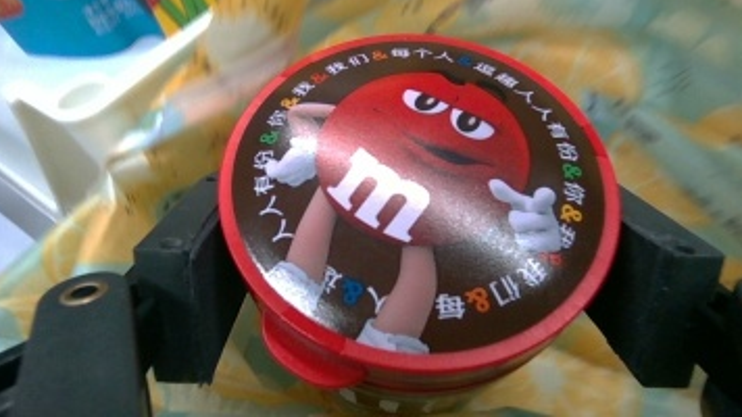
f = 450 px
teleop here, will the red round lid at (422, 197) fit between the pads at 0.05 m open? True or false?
false
